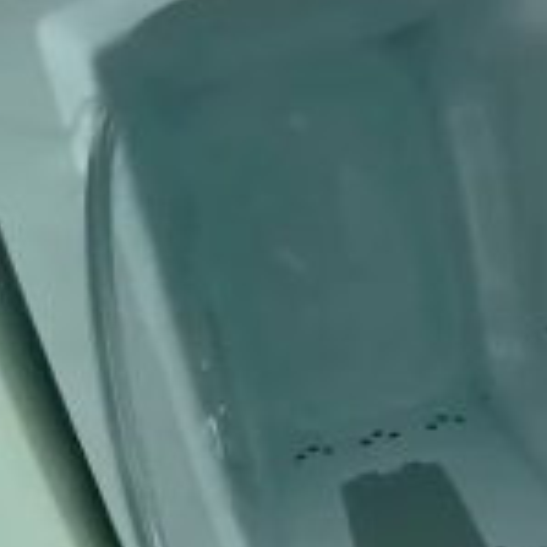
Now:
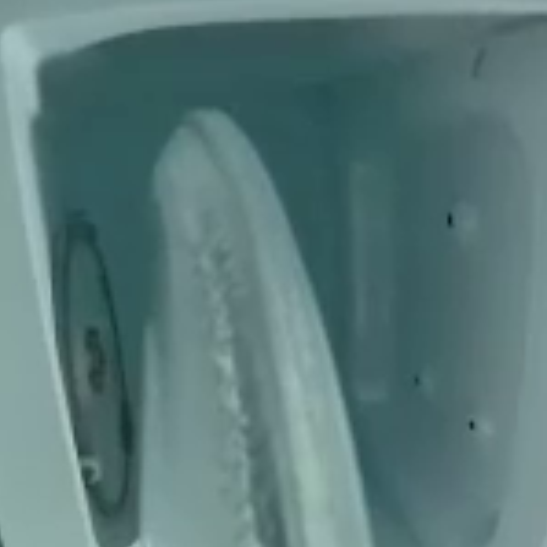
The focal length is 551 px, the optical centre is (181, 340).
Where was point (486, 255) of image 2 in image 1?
out of view
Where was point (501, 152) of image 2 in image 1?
out of view
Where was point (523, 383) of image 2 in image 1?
out of view
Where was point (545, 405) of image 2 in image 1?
out of view
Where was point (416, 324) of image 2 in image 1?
[540, 268]
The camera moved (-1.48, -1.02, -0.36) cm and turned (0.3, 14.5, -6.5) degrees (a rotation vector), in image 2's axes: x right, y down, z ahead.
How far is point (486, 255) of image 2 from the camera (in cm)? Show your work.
In image 1: out of view, so can't triangulate
Depth by eye: about 22.7 cm
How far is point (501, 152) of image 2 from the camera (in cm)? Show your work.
In image 1: out of view, so can't triangulate
Depth by eye: about 19.7 cm
